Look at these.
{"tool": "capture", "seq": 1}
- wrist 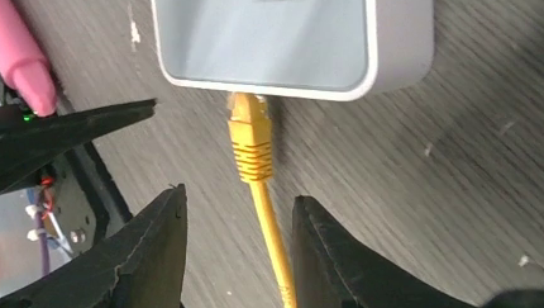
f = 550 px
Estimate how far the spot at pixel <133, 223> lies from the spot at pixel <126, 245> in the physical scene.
About 1.5 cm

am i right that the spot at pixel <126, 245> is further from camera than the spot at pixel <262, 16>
No

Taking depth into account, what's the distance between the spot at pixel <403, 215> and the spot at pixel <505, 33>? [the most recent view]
About 5.8 cm

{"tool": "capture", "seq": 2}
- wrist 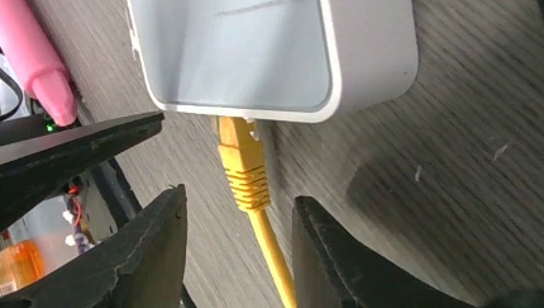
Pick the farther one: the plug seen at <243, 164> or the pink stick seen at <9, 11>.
The pink stick

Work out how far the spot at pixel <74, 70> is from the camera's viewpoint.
About 35.4 cm

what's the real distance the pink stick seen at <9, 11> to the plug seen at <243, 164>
About 30.7 cm

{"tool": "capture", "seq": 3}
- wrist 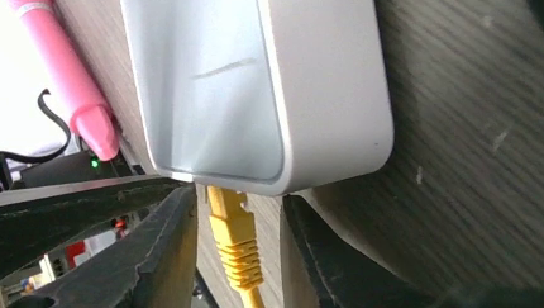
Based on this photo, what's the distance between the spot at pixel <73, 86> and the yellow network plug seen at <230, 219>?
About 27.0 cm

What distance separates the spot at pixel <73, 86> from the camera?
About 37.8 cm

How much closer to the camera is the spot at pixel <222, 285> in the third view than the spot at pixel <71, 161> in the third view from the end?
9.2 cm

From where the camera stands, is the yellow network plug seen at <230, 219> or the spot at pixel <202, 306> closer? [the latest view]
The yellow network plug seen at <230, 219>

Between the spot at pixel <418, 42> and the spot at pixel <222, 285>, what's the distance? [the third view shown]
About 18.8 cm

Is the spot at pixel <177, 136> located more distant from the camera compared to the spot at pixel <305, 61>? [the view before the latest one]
Yes

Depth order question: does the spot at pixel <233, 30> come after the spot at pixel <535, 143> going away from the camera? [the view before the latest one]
Yes

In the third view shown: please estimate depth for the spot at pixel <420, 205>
About 11.3 cm

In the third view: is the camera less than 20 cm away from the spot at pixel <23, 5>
No

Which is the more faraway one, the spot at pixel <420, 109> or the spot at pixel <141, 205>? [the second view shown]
The spot at pixel <141, 205>

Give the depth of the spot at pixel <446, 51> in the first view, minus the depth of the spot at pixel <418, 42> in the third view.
3.5 cm

